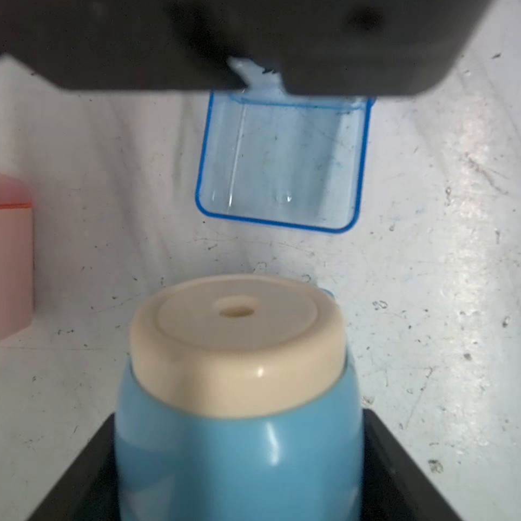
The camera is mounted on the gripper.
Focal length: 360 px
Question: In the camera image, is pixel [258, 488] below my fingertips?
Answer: Yes.

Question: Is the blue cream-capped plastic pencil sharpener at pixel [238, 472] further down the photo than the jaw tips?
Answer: Yes.

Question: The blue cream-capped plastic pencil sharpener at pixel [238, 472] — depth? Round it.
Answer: 6 cm.

